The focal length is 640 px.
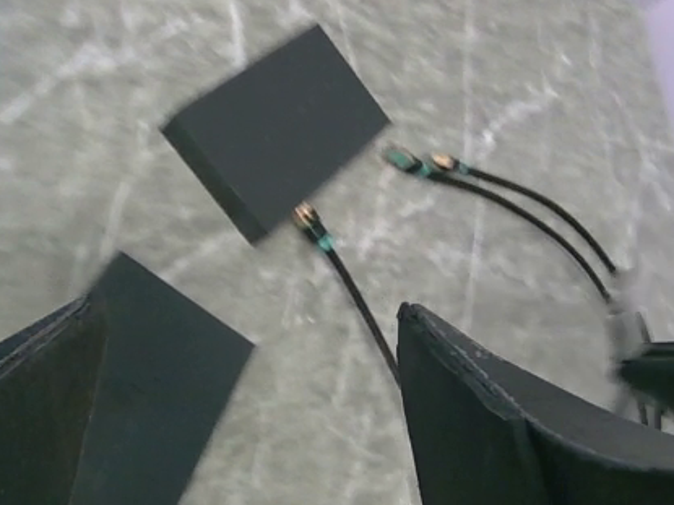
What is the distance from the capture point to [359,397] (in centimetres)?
44.3

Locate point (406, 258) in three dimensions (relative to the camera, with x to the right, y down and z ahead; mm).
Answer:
(54, 5, 506)

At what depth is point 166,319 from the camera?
0.348 meters

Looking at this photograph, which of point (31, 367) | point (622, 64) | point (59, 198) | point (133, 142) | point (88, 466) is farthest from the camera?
point (622, 64)

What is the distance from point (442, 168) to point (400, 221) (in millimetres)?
63

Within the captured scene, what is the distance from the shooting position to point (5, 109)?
0.348 m

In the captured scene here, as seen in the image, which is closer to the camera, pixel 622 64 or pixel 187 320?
pixel 187 320

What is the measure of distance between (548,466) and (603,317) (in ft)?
2.024

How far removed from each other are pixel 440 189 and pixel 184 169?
0.236 metres

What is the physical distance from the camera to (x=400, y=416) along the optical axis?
1.509ft

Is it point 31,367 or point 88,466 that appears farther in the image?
point 88,466

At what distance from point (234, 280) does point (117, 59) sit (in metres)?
0.164

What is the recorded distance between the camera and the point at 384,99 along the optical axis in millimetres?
541

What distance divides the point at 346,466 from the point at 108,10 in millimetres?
341

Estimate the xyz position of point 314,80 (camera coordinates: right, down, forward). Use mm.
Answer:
(-17, -126, 464)

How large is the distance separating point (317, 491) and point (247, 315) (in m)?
0.119

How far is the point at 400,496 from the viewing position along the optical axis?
0.441m

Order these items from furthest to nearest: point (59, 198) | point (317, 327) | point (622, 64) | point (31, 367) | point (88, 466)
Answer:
point (622, 64) → point (317, 327) → point (59, 198) → point (88, 466) → point (31, 367)

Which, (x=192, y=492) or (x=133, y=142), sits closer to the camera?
(x=192, y=492)

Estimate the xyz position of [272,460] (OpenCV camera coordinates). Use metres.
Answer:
(-0.040, 0.128, 0.391)

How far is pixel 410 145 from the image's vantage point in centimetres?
54.5

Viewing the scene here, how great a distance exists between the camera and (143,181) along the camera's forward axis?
15.32 inches

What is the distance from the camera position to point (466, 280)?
54.0 cm
